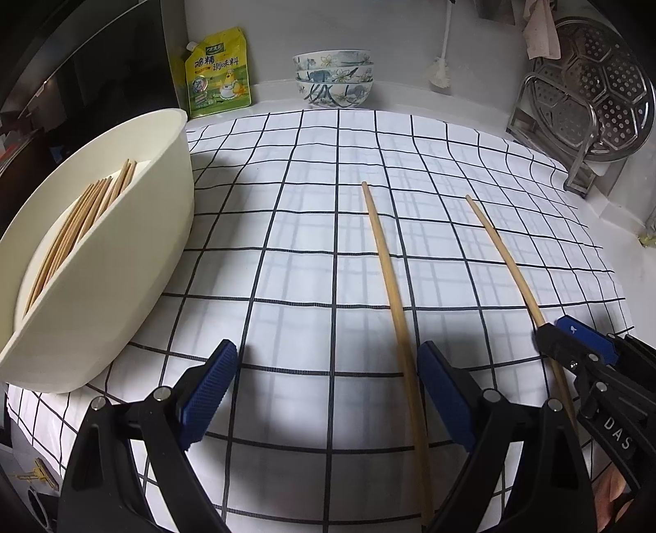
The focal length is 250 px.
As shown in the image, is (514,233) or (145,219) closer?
(145,219)

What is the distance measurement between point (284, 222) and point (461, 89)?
0.478 m

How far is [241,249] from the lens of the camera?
0.166 metres

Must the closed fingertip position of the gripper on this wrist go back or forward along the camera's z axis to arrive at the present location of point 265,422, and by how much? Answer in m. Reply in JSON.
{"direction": "back", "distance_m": 0.028}

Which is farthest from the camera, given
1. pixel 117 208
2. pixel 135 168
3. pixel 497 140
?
pixel 497 140

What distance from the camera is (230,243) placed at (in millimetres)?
169

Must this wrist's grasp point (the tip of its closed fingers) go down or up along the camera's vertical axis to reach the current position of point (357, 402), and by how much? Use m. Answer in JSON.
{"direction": "down", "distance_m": 0.027}

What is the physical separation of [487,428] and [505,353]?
0.093 meters

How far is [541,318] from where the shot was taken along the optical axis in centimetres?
13.2

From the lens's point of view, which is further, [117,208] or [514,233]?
[514,233]

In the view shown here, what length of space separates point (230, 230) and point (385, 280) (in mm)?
118

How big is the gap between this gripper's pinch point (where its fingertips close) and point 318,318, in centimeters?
1.3

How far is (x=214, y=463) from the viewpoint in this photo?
0.087 m

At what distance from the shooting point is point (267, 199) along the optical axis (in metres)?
0.197

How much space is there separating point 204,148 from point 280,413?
1.012 ft

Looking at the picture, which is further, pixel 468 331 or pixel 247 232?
pixel 247 232

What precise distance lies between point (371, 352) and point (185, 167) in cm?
16.4

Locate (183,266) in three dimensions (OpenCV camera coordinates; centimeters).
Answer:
(-10.3, -0.6, 15.7)

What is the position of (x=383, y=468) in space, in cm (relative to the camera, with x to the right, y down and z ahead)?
(2.6, 9.1, 9.0)

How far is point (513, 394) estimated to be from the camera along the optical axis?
106 mm

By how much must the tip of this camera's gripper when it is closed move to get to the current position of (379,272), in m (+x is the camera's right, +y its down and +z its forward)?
(0.033, -0.037, 0.025)

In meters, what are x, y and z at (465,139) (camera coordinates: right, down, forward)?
(0.183, -0.181, 0.262)

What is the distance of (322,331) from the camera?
0.133 meters

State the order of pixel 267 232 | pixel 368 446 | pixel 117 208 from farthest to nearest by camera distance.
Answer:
pixel 267 232 > pixel 368 446 > pixel 117 208

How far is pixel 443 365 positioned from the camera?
0.296 ft

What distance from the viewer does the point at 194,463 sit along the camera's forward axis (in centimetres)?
8.5
